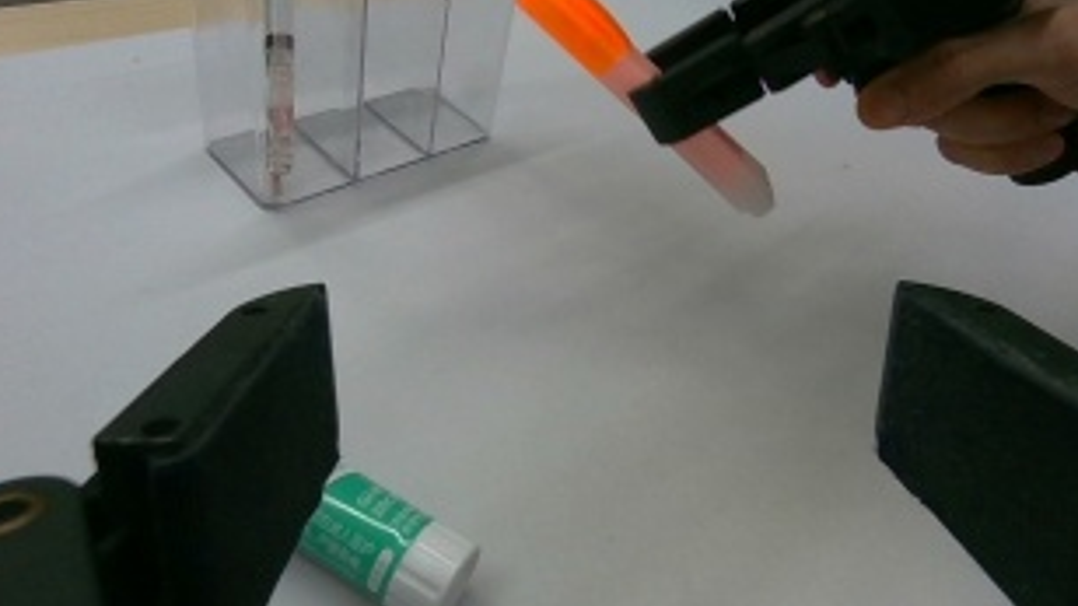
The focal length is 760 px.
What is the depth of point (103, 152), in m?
0.324
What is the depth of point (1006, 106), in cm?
24.6
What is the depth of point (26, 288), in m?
0.260
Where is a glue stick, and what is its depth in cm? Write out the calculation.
Location: (386, 548)
Edge pixels: (360, 594), (415, 508)
Size in pixels = √((415 - 360)² + (594 - 508)²) = 102 px
Physical size ≈ 2.5 cm
Depth = focal length × physical size / size in pixels = 760 × 2.5 / 102 = 18.6 cm
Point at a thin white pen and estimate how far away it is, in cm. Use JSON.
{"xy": [274, 19], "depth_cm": 26.4}
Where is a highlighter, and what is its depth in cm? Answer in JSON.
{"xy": [582, 22], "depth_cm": 26.2}
